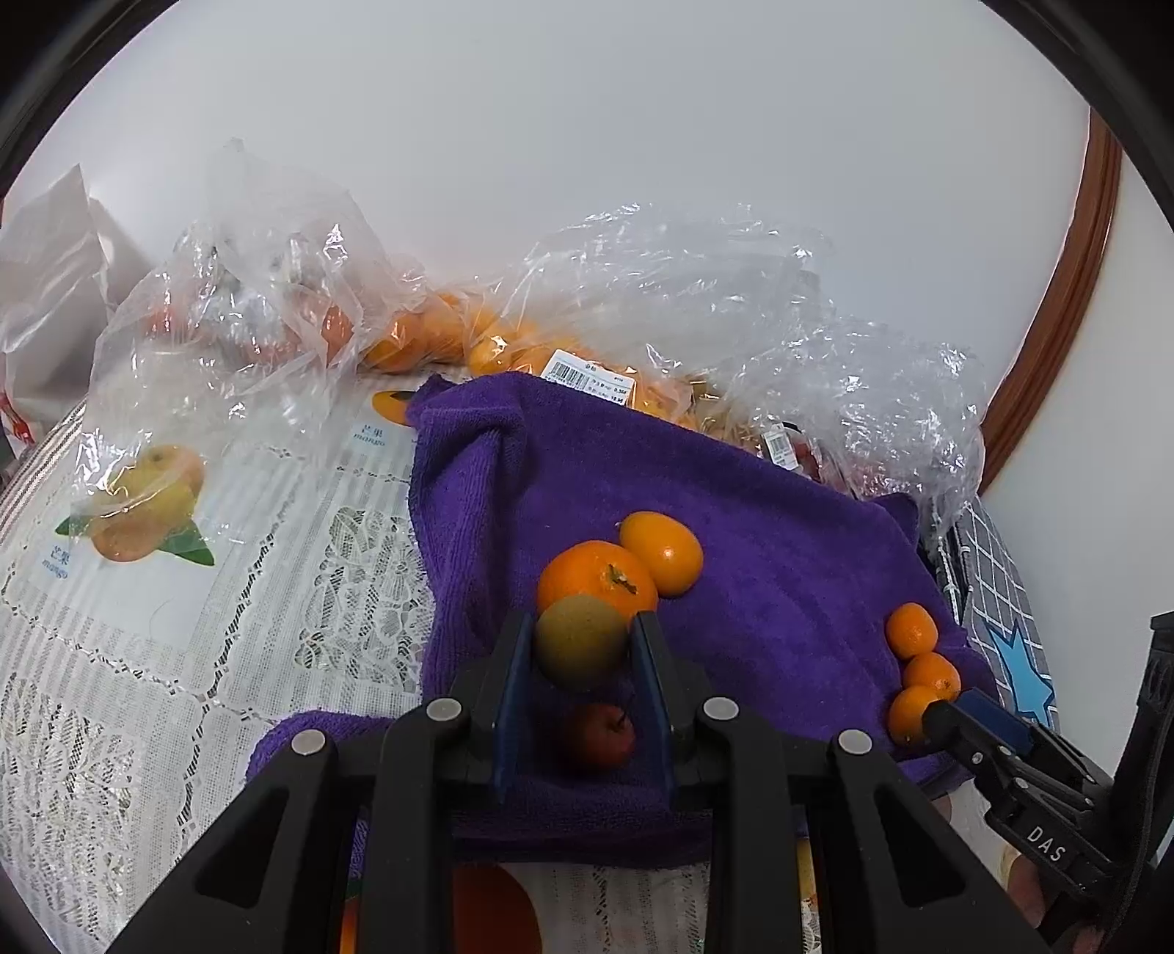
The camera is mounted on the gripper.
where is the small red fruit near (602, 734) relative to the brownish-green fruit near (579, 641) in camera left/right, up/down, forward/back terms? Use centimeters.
right: 0.7 / down: 3.2 / forward: 0.6

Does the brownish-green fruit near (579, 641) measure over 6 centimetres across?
no

